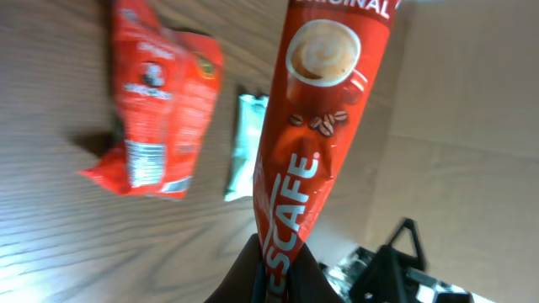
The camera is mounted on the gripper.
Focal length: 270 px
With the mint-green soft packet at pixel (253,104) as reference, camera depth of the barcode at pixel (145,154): closer.
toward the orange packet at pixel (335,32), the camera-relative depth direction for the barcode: closer
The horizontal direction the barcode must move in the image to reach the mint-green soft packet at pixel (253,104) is right.
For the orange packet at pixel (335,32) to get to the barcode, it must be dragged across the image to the left.
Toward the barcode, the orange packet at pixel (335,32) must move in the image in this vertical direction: down.
